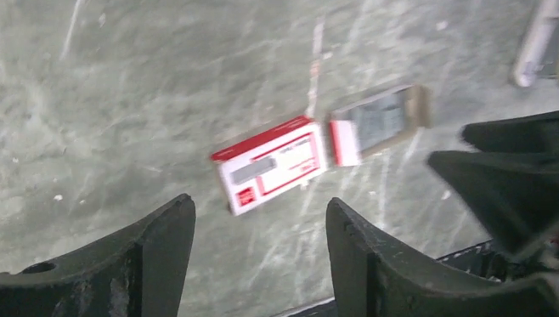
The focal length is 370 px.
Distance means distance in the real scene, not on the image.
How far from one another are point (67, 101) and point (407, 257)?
0.163 meters

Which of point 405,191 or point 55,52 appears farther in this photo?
point 405,191

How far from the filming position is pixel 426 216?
1.153ft

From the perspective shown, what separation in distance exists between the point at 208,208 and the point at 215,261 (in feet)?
0.129

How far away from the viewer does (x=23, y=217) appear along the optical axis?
175 millimetres

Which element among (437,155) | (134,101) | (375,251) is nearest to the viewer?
(375,251)

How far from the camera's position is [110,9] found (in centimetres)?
16.9

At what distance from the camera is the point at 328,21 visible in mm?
232

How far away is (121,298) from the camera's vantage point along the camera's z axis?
0.253 ft

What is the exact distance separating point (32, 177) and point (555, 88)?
498mm

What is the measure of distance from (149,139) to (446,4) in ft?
0.796

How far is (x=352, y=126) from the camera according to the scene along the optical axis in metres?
0.260

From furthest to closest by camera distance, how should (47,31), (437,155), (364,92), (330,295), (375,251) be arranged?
(330,295)
(364,92)
(437,155)
(47,31)
(375,251)

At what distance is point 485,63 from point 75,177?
1.107 ft

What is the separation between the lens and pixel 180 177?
211mm

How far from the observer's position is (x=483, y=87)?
33.9 centimetres

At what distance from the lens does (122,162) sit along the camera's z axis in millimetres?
192

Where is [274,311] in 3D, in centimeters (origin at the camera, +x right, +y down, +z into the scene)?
(-0.4, 11.8, 28.4)

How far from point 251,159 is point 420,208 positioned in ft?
0.663

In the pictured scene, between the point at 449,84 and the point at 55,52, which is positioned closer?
the point at 55,52

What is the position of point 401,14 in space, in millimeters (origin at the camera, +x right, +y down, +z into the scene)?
(87, -103, 262)

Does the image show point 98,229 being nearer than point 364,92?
Yes

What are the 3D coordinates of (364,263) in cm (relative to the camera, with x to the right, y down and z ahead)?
(2.0, 2.5, 8.7)
